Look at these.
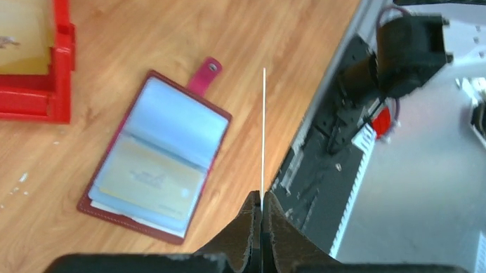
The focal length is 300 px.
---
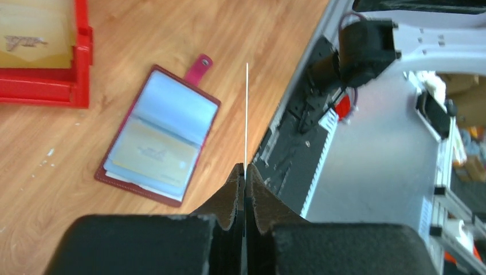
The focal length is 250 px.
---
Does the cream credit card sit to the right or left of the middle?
Left
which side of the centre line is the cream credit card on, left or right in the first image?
Left
